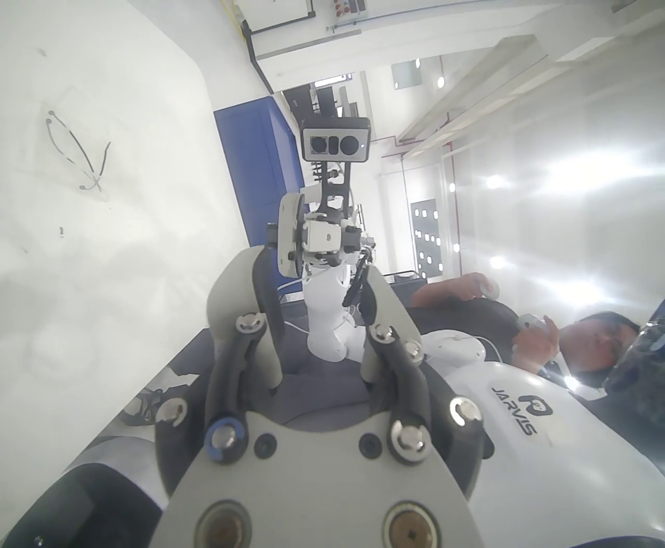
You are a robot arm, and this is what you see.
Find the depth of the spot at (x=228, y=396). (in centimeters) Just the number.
6.8
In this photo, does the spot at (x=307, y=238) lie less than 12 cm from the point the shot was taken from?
no
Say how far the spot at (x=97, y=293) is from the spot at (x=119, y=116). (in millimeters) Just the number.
267
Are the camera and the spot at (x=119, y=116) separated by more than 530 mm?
no
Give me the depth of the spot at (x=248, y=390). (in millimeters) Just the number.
74
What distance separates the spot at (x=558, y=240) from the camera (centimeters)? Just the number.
394.2
